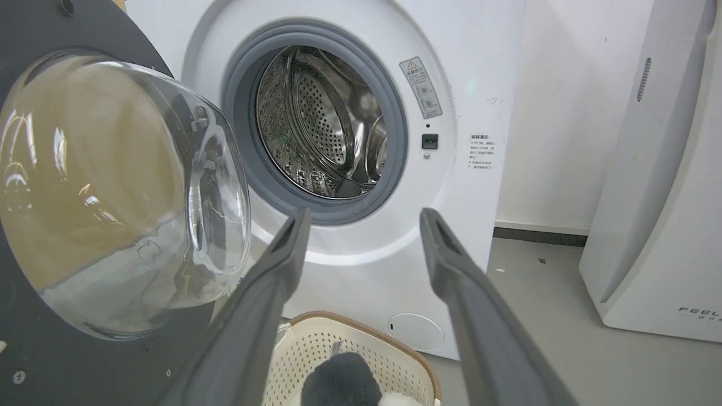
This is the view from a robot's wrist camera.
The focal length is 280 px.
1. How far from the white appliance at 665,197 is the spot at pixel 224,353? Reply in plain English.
It comes to 70 cm.
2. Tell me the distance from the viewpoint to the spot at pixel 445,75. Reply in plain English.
The spot at pixel 445,75 sits about 33 cm away.
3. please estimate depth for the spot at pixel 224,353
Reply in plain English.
6 cm from the camera.
